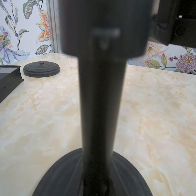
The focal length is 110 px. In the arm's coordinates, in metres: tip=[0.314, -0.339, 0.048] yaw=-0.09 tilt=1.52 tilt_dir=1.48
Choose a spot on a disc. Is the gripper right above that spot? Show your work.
Disc: at (41, 69)
Where the gripper would land: (93, 192)
Gap right in the picture ≈ -0.167 m
Gap up in the picture ≈ 0.291 m
Picture right, in the arm's axes = (cos(yaw), sin(yaw)) = (cos(-0.09), sin(-0.09)) = (0.996, -0.090)
Picture up, in the arm's axes = (-sin(yaw), cos(yaw)) = (0.090, 0.996)
Move = gap right × picture right + gap up × picture up = -0.167 × (0.996, -0.090) + 0.291 × (0.090, 0.996) = (-0.140, 0.305) m
Goal = tip + move = (0.314, -0.339) + (-0.140, 0.305) = (0.174, -0.034) m
Distance to move = √((-0.140)² + 0.305²) = 0.336 m
Lined up (within 0.02 m)? 0.336 ≥ 0.02, so no
